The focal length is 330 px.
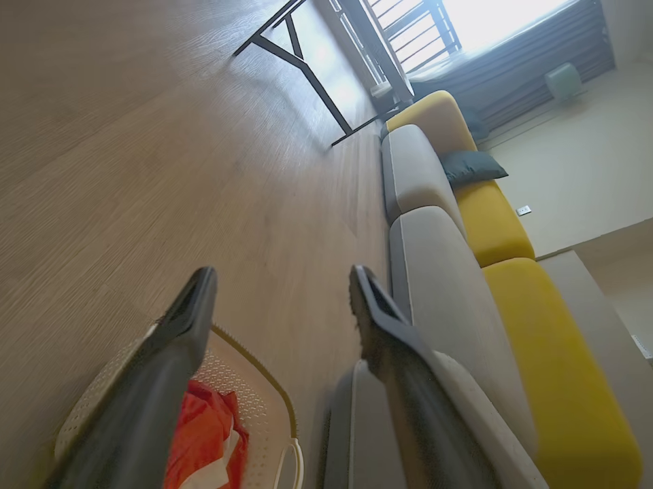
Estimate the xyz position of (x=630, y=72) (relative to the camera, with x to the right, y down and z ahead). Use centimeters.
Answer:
(254.4, -144.4, 286.1)

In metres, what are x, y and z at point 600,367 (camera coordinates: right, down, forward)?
(1.141, 0.514, 1.479)

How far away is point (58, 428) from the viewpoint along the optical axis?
14.90 inches

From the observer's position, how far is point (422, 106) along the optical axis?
276.0 centimetres

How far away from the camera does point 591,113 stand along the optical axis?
9.257 ft

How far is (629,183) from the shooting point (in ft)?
7.283

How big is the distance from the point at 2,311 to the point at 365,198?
5.352 feet

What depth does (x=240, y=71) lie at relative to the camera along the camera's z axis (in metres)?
1.191

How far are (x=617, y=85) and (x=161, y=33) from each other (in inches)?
140.40

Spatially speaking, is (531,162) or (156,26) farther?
(531,162)

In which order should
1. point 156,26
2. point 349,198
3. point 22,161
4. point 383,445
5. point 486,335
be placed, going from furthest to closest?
point 349,198
point 486,335
point 156,26
point 383,445
point 22,161

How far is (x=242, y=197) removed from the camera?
907 millimetres

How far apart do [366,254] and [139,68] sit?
1.105 meters

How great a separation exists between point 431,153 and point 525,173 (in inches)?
37.69

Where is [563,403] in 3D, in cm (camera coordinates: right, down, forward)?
(90.5, 61.3, 135.2)

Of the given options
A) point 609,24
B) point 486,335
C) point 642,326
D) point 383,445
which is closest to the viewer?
point 383,445

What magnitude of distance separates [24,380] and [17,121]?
1.320 feet

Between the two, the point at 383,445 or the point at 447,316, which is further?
the point at 447,316

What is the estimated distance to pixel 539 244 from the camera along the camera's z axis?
7.514 feet

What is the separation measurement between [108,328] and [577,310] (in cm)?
214.5

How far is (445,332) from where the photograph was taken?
1.233 m

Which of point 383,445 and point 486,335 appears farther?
point 486,335

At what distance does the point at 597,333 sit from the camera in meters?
1.719
